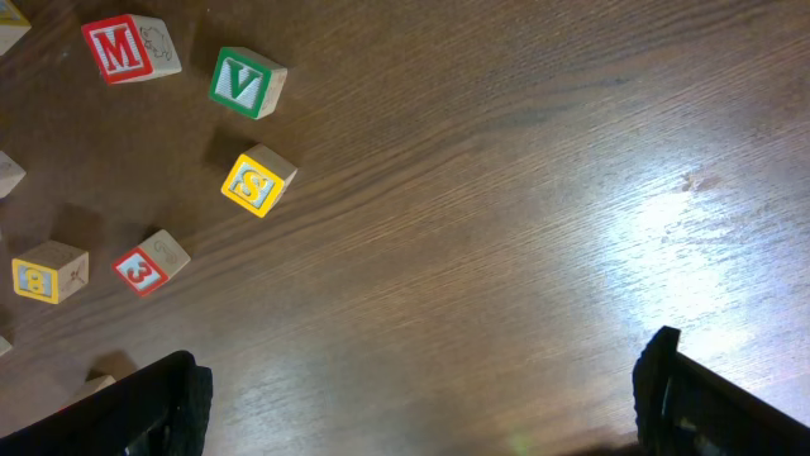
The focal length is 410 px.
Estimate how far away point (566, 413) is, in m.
0.358
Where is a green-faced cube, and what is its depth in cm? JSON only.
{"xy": [248, 76], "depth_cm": 22.6}
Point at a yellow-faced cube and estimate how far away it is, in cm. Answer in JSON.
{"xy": [262, 172], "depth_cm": 24.8}
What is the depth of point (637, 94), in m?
0.250
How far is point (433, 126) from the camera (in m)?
0.263
